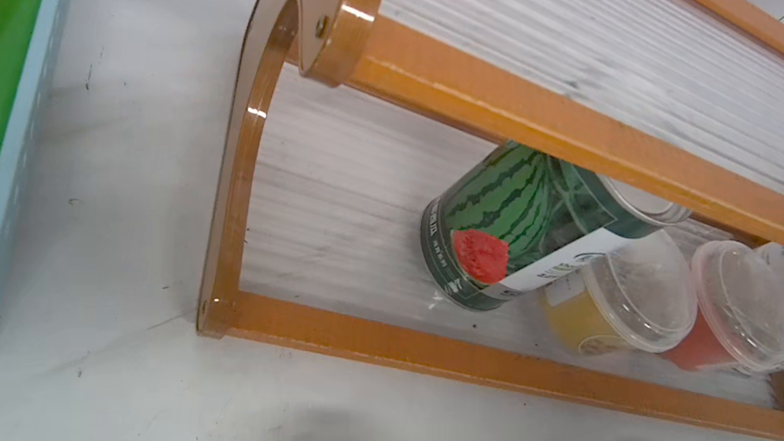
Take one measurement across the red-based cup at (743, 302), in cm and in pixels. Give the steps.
Actual span ~ 8.1 cm
Endpoints: (725, 369), (757, 253)
Apparent span = sqrt((757 - 725)**2 + (369 - 253)**2) = 120 px
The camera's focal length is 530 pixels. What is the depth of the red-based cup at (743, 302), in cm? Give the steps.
Distance = focal length * actual span / apparent span = 530 * 8.1 / 120 = 35.8 cm
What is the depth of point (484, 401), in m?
0.319
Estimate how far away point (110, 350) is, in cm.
24.2
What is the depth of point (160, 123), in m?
0.294
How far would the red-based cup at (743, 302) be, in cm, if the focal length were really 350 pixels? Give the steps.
Distance = focal length * actual span / apparent span = 350 * 8.1 / 120 = 23.6 cm
